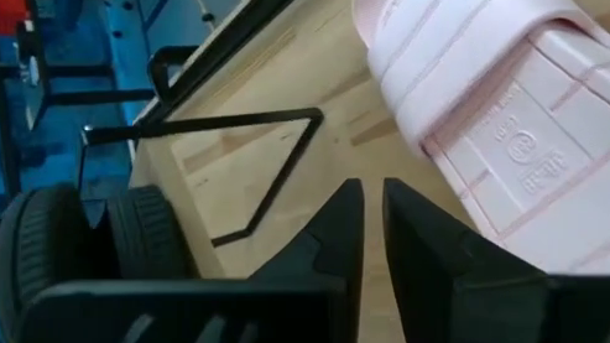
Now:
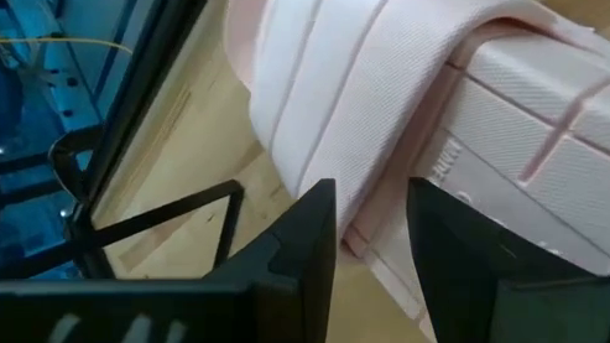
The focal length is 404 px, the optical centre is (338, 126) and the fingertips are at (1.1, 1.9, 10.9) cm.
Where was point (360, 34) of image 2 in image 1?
[470, 13]
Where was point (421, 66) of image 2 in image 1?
[505, 38]
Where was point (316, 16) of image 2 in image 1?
out of view
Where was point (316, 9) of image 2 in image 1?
out of view
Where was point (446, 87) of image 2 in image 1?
[519, 52]
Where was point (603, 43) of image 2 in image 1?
out of view
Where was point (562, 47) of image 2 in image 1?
[594, 43]
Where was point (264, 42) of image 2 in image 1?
[390, 9]
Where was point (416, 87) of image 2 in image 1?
[499, 50]
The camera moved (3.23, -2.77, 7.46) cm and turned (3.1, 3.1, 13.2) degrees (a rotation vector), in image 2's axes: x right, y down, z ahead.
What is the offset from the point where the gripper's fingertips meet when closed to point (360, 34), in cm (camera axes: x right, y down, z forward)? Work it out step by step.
In image 1: (470, 13)
Lens distortion: small
Without the rotation = (470, 13) rotated by (-3.1, -3.1, -13.2) degrees = (419, 14)
Shift in x = 419 - 360 = 59 px
Pixels from centre = 419 - 338 = 81 px
Depth = (focal length × move right - pixels from centre × move ahead) / shift = (404 × 3.23 - 81 × 7.46) / 59 = (1304.92 - 604.26) / 59 = 700.66 / 59 = 11.9 cm
Right of the camera = (x - centre x) × depth / focal length = (360 - 338) × 11.9 / 404 = 0.6 cm
Down from the camera = (y - centre y) × depth / focal length = (34 - 126) × 11.9 / 404 = -2.7 cm
Offset = (right, down, depth) - fingertips = (0.6, -2.7, 11.9) - (1.1, 1.9, 10.9) = (-0.5, -4.6, 1.0) cm
Between the fingers? no
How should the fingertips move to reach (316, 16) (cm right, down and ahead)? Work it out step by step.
In image 1: out of view, so can't triangulate
Depth by eye ≈ 12.5 cm
Right of the camera = (x - centre x) × depth / focal length = (316 - 338) × 12.5 / 404 = -0.7 cm
Down from the camera = (y - centre y) × depth / focal length = (16 - 126) × 12.5 / 404 = -3.4 cm
Offset = (right, down, depth) - fingertips = (-0.7, -3.4, 12.5) - (1.1, 1.9, 10.9) = (-1.8, -5.3, 1.6) cm
Between the fingers? no
